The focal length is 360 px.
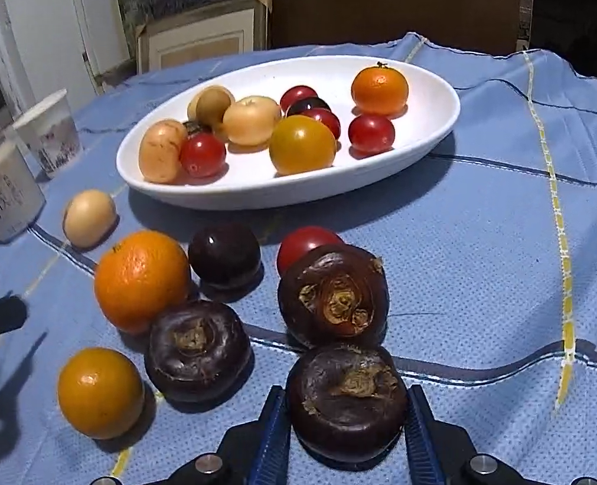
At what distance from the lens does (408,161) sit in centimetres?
19.1

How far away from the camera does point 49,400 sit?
5.55 inches

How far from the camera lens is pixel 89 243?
0.713 ft

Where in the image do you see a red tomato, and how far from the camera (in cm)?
[302,245], 14.8 cm

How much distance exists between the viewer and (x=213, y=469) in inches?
2.68

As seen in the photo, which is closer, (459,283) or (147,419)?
(147,419)

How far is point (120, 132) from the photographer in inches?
15.35

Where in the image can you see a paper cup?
(49,133)

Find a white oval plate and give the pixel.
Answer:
(440, 97)

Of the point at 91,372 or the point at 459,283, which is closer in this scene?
the point at 91,372

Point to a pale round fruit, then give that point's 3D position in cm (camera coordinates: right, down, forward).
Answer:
(89, 216), at (-13.7, -2.2, 21.1)

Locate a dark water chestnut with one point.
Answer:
[347, 401]

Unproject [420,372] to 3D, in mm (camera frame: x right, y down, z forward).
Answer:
(46, 49, 125)

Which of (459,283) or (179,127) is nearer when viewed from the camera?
(459,283)

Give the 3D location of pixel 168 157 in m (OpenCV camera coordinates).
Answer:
(-0.082, -0.055, 0.216)

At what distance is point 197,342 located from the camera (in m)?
0.13

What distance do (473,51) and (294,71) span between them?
3.062ft

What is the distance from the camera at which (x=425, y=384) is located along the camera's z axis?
0.12 meters

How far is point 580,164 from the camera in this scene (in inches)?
8.37

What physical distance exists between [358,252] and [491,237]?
0.09 m

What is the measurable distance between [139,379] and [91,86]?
1599 mm

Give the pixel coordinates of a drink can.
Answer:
(5, 192)

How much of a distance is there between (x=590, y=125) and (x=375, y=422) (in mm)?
352
